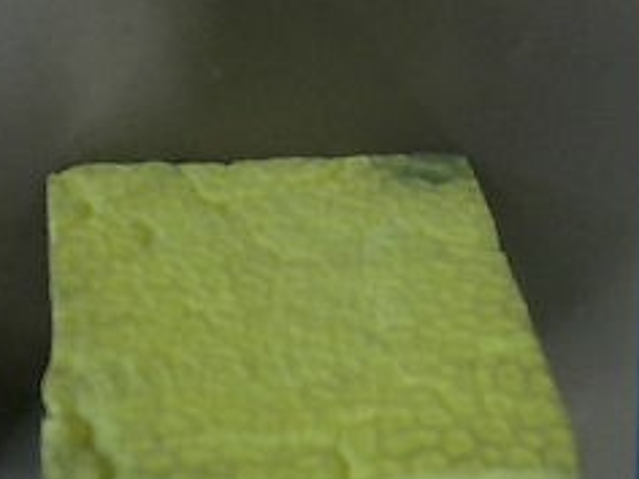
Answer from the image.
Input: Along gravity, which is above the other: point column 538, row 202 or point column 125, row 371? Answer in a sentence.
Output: Point column 125, row 371 is higher.
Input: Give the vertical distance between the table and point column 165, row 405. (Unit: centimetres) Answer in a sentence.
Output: It's 4.8 cm up.
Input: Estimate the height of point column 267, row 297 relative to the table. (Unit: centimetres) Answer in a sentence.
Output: It's 3.0 cm up.
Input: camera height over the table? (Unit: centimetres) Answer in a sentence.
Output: It's 15.0 cm up.
